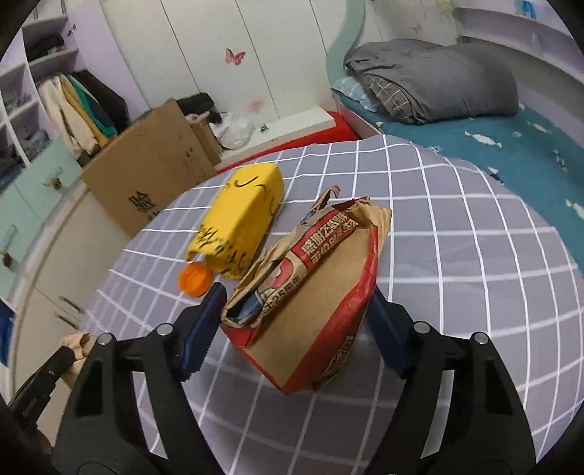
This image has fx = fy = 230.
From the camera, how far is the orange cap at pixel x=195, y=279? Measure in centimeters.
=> roughly 17.4 centimeters
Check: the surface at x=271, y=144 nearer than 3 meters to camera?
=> yes
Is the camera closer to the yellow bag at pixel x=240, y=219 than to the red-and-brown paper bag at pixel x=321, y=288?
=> no
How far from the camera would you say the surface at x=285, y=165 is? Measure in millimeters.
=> roughly 263 millimeters
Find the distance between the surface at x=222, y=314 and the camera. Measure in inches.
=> roughly 3.9 inches
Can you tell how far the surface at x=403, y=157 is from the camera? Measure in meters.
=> roughly 0.204 meters
